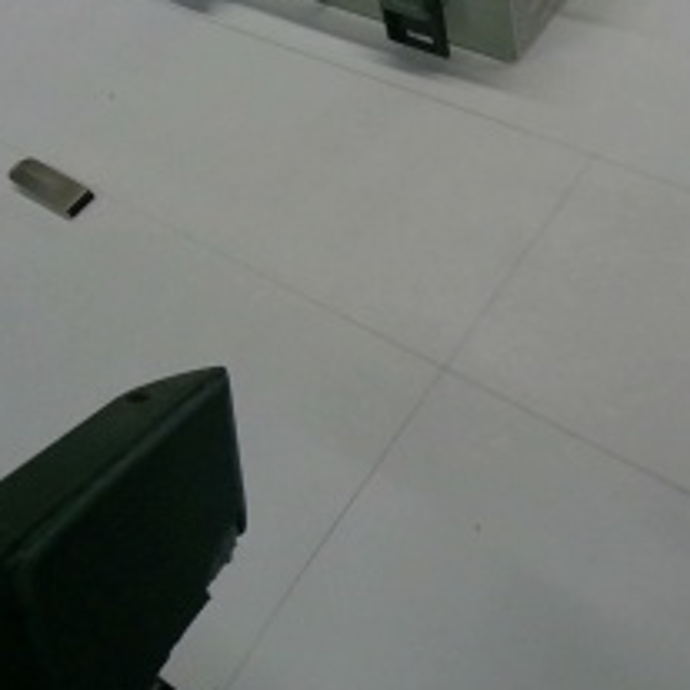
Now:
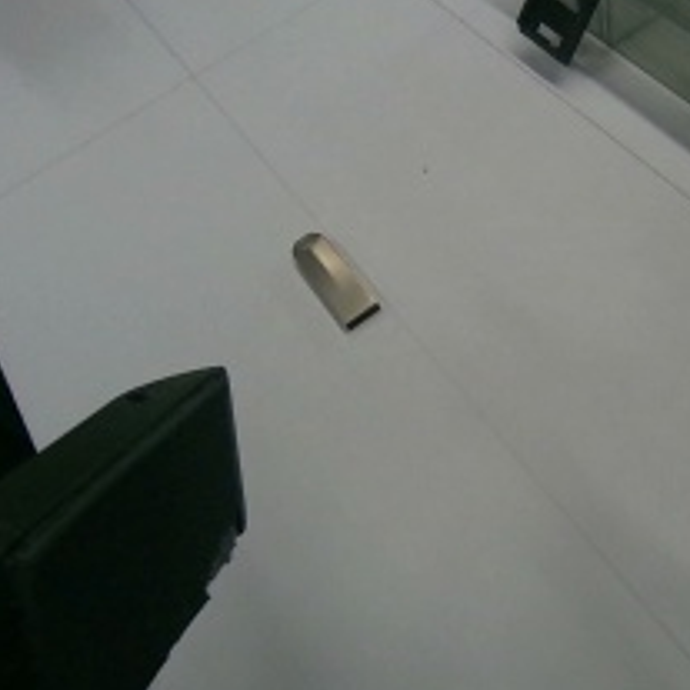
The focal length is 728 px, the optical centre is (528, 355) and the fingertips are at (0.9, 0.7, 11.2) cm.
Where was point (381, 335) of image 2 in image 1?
[101, 213]
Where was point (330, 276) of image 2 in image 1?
[44, 184]
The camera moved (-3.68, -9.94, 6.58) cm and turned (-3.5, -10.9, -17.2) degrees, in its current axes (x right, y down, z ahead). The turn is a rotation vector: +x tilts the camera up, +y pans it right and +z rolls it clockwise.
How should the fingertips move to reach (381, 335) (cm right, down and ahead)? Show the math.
Same point in image 1: (101, 213)
Lens distortion: small
Without the rotation = (101, 213) rotated by (3.5, 10.9, 17.2) degrees = (324, 87)
Parallax in y = 87 − 335 = -248 px
Pixels from centre = 87 − 355 = -268 px
Depth = (focal length × move down − pixels from centre × move ahead) ÷ parallax = (728 × (-9.94) − (-268) × 6.58) ÷ (-248) = (-7236.32 − (-1763.44)) ÷ (-248) = -5472.88 ÷ (-248) = 22.1 cm
Right of the camera = (x − centre x) × depth ÷ focal length = (381 − 528) × 22.1 ÷ 728 = -4.5 cm
Down from the camera = (y − centre y) × depth ÷ focal length = (335 − 355) × 22.1 ÷ 728 = -0.6 cm
Offset = (right, down, depth) − fingertips = (-4.5, -0.6, 22.1) − (0.9, 0.7, 11.2) = (-5.4, -1.3, 10.9) cm
Between the fingers? no
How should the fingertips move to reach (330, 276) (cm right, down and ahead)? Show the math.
Same point in image 1: (44, 184)
Lens distortion: small
Without the rotation = (44, 184) rotated by (3.5, 10.9, 17.2) degrees = (284, 48)
Parallax in y = 48 − 276 = -228 px
Pixels from centre = 48 − 355 = -307 px
Depth = (focal length × move down − pixels from centre × move ahead) ÷ parallax = (728 × (-9.94) − (-307) × 6.58) ÷ (-228) = (-7236.32 − (-2020.06)) ÷ (-228) = -5216.26 ÷ (-228) = 22.9 cm
Right of the camera = (x − centre x) × depth ÷ focal length = (330 − 528) × 22.9 ÷ 728 = -6.2 cm
Down from the camera = (y − centre y) × depth ÷ focal length = (276 − 355) × 22.9 ÷ 728 = -2.5 cm
Offset = (right, down, depth) − fingertips = (-6.2, -2.5, 22.9) − (0.9, 0.7, 11.2) = (-7.1, -3.2, 11.7) cm
Between the fingers? no
